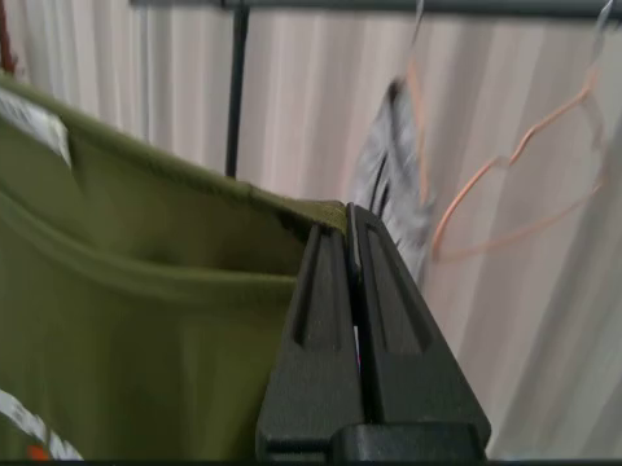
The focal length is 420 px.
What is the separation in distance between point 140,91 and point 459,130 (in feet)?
4.490

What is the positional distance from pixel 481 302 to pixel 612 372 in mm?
322

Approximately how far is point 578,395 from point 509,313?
241mm

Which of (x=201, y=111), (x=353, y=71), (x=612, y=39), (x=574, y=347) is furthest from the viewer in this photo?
(x=201, y=111)

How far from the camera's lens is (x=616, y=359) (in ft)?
3.123

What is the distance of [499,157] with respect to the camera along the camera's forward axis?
3.380 feet

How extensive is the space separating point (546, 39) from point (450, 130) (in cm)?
28.3

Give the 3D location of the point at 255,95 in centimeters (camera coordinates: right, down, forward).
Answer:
(-19.4, -48.0, 145.0)

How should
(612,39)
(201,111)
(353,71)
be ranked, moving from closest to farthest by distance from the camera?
(612,39)
(353,71)
(201,111)

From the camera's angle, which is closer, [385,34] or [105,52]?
[385,34]

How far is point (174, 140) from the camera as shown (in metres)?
1.737

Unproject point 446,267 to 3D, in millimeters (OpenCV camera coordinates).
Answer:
(376, 95, 1175)

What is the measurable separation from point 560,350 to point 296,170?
92.3cm

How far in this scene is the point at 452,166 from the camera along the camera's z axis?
1.106 metres

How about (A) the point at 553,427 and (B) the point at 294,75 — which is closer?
(A) the point at 553,427

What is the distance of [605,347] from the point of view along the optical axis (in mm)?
960

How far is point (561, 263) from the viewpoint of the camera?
0.990 meters

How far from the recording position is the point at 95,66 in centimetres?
196.1

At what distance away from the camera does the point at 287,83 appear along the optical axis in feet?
4.478

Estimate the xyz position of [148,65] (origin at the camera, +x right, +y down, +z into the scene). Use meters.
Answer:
(-0.678, -0.697, 1.721)

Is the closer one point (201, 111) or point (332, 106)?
point (332, 106)

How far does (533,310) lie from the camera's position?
1.052 m

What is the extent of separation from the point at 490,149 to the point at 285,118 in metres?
0.666
